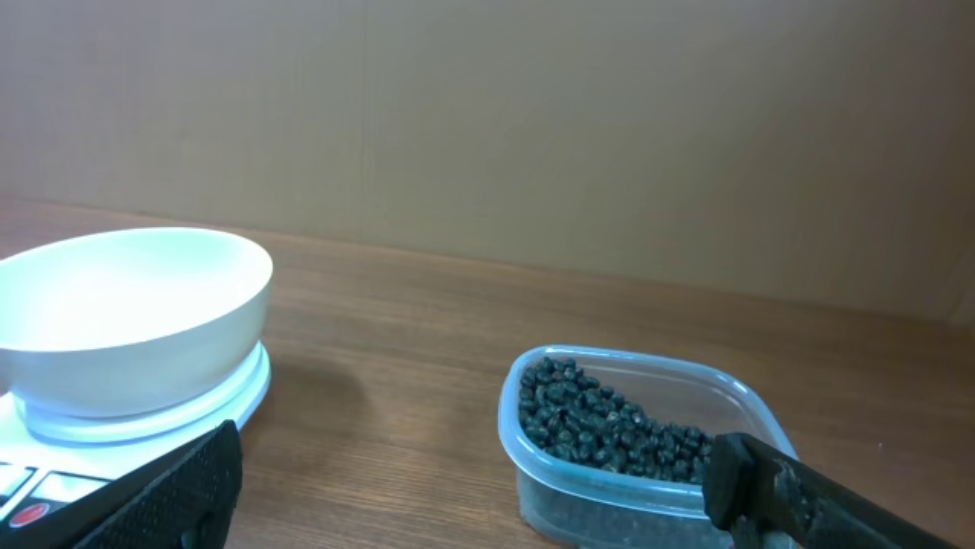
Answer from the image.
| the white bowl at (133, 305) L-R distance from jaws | left 26.4cm |
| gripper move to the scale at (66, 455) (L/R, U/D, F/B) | left 23.7cm / down 13.8cm / forward 13.6cm |
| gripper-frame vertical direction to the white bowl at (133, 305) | down |
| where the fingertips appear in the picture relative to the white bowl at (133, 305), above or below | below |
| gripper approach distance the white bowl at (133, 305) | 25.0cm |
